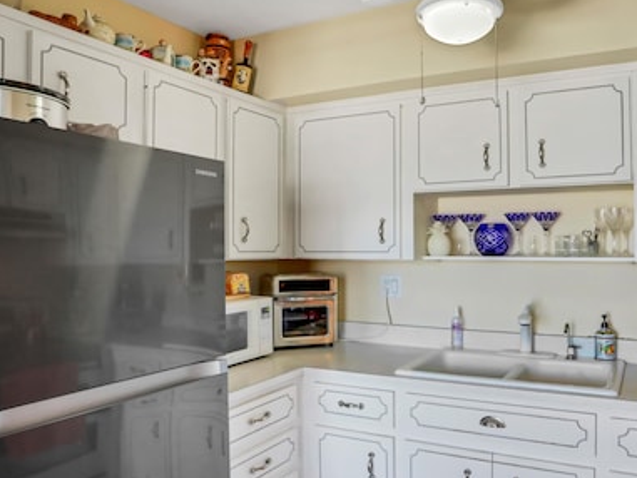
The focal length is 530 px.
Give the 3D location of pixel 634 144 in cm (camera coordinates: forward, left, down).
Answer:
(190, -124, -37)

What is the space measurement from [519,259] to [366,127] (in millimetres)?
971

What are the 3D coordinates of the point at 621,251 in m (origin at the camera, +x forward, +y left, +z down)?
(2.10, -1.31, 0.05)

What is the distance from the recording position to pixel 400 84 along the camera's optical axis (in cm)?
237

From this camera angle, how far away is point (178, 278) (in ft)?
4.88

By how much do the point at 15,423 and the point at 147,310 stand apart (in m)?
0.36

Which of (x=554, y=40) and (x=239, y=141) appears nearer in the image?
(x=554, y=40)

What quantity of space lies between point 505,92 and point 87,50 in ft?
5.26

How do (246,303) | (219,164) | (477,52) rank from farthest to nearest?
(246,303) → (477,52) → (219,164)

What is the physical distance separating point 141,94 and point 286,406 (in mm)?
1374

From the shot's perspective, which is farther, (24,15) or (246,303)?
(246,303)

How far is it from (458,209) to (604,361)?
0.97m

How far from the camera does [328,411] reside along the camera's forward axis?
7.47 feet

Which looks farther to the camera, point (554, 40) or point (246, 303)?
point (246, 303)

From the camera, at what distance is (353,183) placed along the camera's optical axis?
2596 millimetres

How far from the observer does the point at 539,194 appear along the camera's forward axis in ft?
7.64

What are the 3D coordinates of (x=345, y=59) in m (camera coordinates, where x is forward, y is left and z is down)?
(2.46, -0.13, -0.84)

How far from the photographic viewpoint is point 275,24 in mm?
2602

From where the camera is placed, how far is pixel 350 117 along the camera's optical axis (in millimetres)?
2611

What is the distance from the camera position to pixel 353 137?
260 cm

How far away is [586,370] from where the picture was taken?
6.88ft

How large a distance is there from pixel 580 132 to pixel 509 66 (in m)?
0.40

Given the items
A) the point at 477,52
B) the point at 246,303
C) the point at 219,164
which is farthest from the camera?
the point at 246,303
